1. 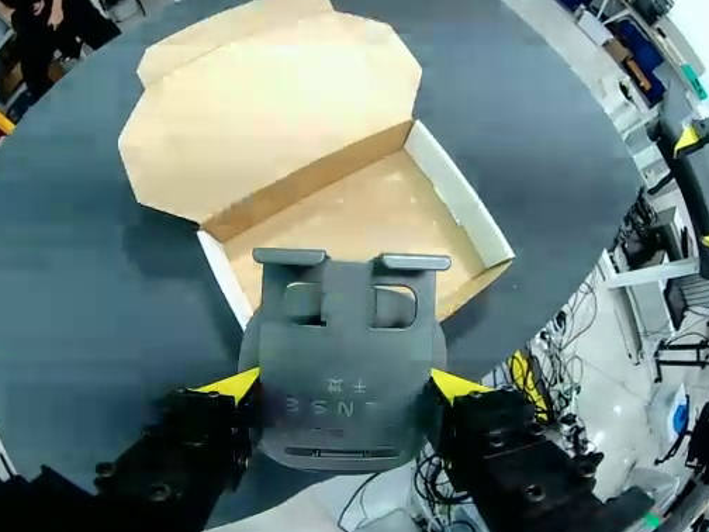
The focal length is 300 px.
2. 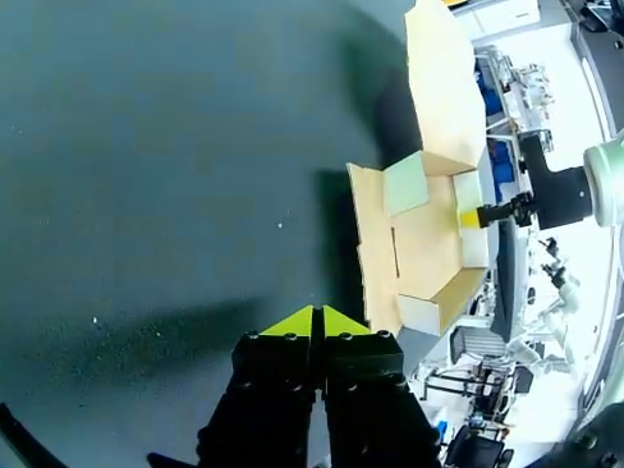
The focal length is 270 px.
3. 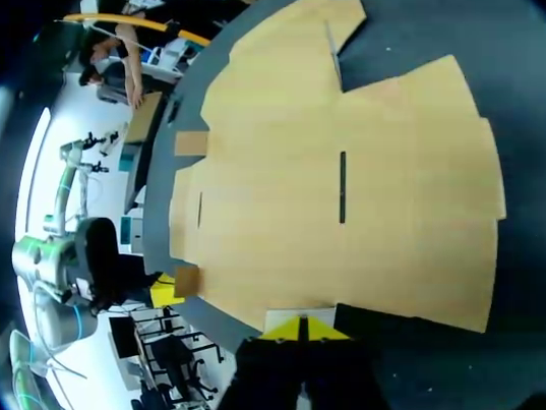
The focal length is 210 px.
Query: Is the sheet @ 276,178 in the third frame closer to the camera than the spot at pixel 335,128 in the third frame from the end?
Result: Yes
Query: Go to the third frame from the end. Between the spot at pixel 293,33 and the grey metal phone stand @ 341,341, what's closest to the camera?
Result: grey metal phone stand @ 341,341
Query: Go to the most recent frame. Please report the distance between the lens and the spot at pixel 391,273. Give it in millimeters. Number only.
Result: 90
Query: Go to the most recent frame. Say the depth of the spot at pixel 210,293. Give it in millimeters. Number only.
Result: 217
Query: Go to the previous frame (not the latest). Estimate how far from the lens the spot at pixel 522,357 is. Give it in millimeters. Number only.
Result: 1297
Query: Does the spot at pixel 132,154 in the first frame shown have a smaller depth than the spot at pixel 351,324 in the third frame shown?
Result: No
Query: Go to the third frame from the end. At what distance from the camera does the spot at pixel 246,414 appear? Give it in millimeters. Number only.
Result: 82
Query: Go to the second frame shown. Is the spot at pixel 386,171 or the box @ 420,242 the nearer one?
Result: spot at pixel 386,171
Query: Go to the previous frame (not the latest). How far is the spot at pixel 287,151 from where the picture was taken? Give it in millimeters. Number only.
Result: 146
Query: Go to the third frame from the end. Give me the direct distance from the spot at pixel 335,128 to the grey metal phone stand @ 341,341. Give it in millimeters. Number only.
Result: 172
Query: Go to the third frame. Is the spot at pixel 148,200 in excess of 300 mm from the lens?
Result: Yes
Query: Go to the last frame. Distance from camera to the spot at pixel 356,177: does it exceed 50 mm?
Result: Yes
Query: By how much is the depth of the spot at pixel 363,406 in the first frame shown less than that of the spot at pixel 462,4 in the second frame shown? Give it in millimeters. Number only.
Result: 2199
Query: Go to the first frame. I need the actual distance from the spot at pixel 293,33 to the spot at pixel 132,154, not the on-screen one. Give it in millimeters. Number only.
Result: 164
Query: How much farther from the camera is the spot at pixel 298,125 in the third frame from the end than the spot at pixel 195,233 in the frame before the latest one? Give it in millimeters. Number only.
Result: 89
